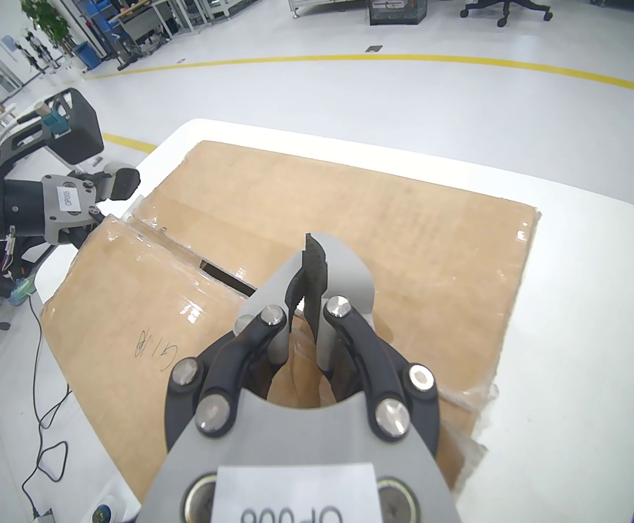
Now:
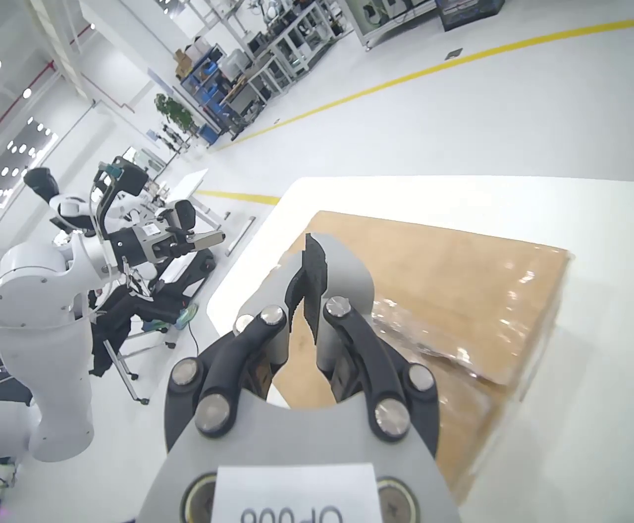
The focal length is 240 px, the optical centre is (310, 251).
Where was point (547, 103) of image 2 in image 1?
[445, 115]
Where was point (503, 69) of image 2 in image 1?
[416, 75]
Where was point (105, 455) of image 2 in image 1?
out of view
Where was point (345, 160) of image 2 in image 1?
[256, 124]
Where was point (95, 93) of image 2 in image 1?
out of view
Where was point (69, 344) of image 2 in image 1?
out of view
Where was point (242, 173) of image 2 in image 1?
[126, 113]
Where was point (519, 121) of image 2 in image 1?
[421, 126]
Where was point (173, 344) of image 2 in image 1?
[7, 325]
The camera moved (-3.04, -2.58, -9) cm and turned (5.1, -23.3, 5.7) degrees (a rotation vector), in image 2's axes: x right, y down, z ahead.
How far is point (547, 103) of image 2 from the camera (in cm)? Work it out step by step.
Match in image 1: (445, 115)
Lens distortion: too large to triangulate
Depth ≈ 104.9 cm
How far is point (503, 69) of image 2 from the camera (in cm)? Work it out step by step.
Match in image 1: (416, 75)
Lens distortion: too large to triangulate
Depth ≈ 133.8 cm
